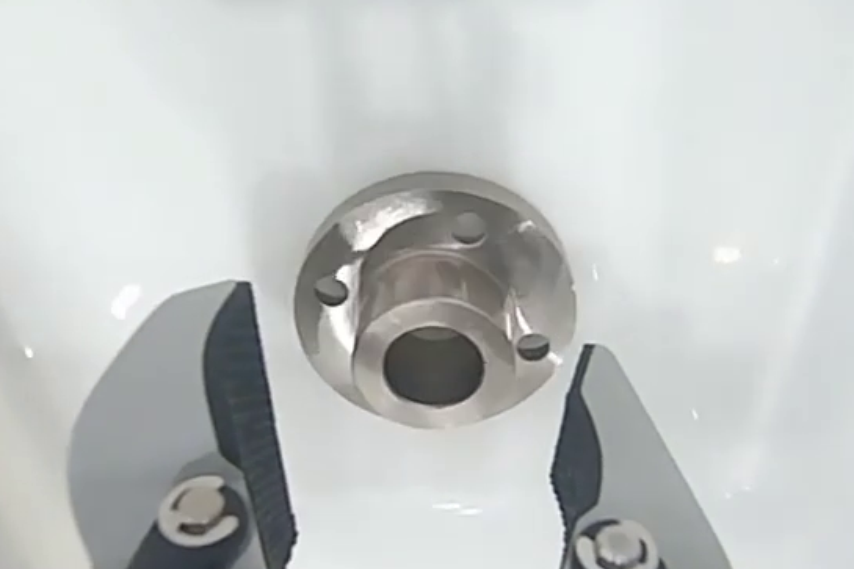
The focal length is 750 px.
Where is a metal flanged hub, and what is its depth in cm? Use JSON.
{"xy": [433, 314], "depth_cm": 12.9}
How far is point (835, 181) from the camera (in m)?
0.136
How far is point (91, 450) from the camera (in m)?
0.097
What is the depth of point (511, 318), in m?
0.137
